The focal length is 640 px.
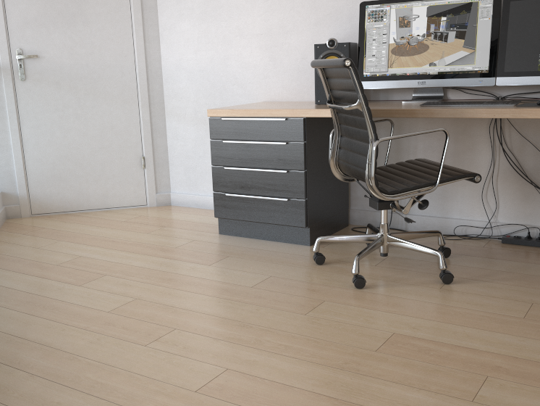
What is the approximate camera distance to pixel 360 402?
1.90 metres

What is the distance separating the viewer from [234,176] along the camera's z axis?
368cm

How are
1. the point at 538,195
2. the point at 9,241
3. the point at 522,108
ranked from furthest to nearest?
the point at 9,241
the point at 538,195
the point at 522,108

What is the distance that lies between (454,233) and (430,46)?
1.02 meters

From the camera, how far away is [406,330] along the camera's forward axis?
240 centimetres

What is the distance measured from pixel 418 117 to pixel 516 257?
874mm

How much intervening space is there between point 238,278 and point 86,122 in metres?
2.08

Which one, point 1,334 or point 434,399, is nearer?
point 434,399

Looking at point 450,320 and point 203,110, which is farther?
point 203,110

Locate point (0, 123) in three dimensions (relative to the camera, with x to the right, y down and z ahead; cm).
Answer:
(-186, -55, 437)

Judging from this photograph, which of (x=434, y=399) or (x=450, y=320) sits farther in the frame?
(x=450, y=320)

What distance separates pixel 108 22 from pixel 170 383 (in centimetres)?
309

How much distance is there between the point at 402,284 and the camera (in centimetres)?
290

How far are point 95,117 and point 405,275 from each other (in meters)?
2.57

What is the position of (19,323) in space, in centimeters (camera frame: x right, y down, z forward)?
(-103, 49, 257)

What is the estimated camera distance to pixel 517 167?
3.42 meters

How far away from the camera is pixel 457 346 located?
88.9 inches

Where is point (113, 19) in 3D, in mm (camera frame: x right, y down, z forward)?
(-1078, -1260, 4418)

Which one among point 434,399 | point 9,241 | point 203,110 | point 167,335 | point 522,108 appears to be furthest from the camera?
point 203,110

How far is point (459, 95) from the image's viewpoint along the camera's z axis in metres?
3.53

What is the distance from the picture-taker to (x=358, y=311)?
2.61 metres

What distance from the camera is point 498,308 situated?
2597 millimetres

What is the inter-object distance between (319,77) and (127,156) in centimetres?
168
